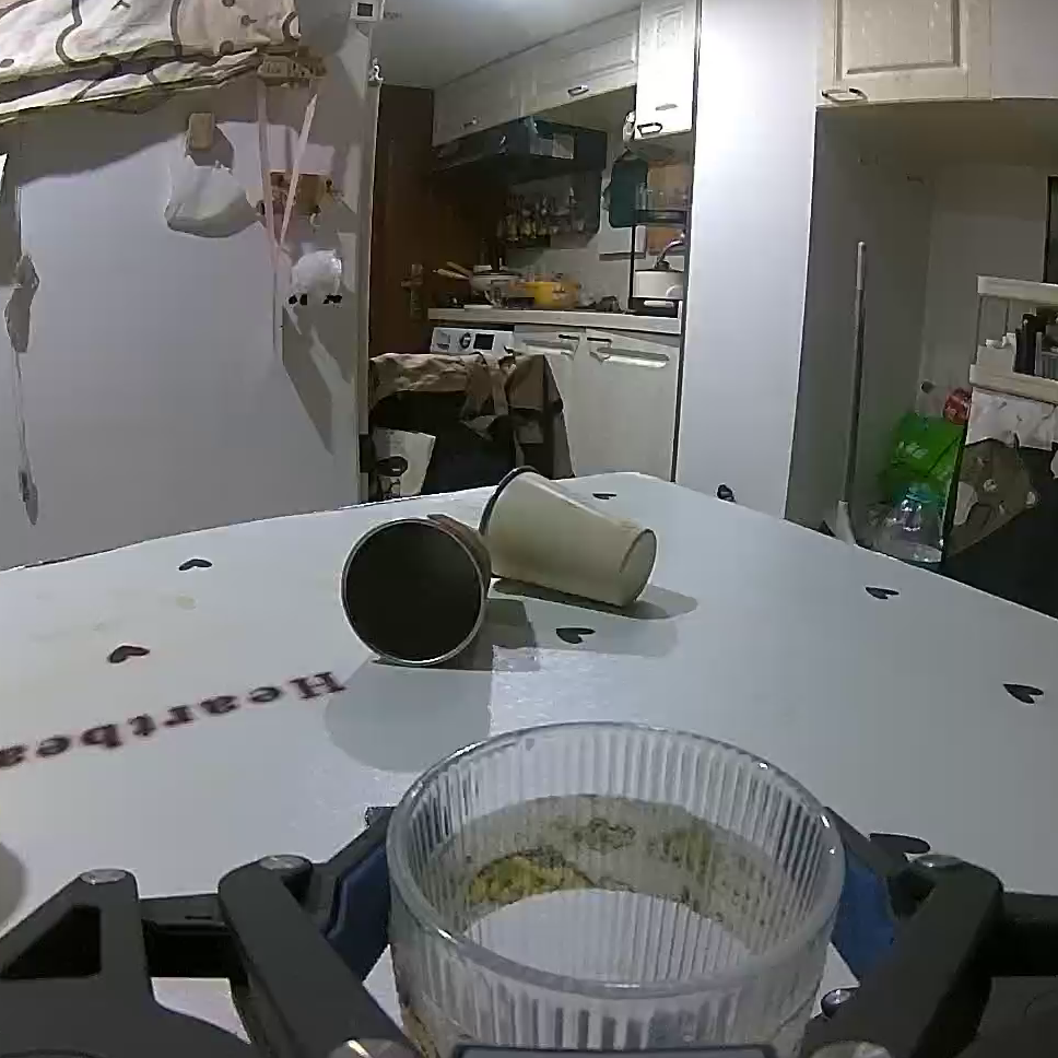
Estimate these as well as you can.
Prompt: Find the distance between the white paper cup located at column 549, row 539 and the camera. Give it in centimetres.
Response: The white paper cup located at column 549, row 539 sits 53.5 cm from the camera.

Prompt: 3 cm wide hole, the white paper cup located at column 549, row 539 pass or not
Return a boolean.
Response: false

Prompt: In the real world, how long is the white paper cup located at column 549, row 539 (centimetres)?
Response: At full length, the white paper cup located at column 549, row 539 measures close to 11.8 cm.

